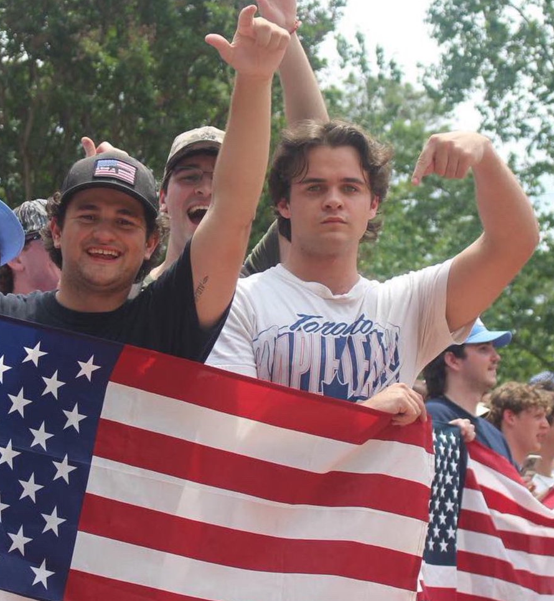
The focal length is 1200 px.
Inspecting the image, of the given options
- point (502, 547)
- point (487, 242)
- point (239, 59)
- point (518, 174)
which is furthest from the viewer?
point (518, 174)

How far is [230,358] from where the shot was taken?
12.2ft

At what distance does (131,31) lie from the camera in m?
16.2

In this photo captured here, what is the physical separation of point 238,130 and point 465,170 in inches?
28.8

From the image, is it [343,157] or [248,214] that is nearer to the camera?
[248,214]

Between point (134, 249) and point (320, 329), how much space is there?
0.64 m

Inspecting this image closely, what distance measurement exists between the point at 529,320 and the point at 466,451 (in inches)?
678

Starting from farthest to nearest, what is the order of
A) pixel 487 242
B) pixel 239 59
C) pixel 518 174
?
pixel 518 174, pixel 487 242, pixel 239 59

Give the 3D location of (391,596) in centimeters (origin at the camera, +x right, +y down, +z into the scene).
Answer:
(34, 89, 361)

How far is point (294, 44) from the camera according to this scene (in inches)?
183

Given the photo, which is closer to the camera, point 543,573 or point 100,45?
point 543,573

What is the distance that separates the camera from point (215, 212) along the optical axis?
3250 mm

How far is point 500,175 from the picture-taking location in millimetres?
3789

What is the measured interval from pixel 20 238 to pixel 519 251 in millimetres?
2320

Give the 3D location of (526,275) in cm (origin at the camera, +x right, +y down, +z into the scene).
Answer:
(476, -48, 2289)

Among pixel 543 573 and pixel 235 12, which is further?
pixel 235 12

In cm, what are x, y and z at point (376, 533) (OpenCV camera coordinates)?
(30, 71, 363)

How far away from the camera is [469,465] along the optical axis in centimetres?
610

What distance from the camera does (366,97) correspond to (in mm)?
37473

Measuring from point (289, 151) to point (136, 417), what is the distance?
1134 millimetres

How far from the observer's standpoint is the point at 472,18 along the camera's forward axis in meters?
25.5

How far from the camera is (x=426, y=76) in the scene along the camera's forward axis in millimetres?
25874

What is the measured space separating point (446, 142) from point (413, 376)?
0.82 meters
